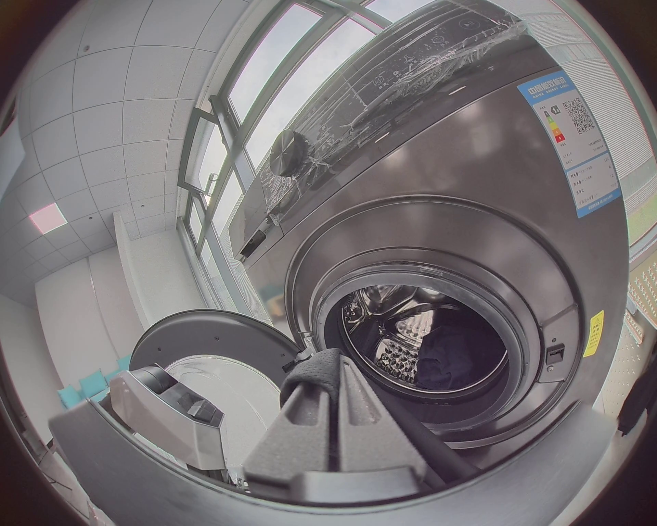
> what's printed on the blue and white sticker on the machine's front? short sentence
It has a QR code, a coloured rating scale and small text on it.
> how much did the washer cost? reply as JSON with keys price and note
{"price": null, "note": "can't tell the purchase price from the photo"}
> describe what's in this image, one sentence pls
A fisheye view of a dark grey front-loading washing machine with its door open and dark fabric in the drum, in a room with large windows and a tiled ceiling, with part of a gripper in the foreground.
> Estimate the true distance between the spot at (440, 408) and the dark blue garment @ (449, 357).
That's roughly 113 mm.
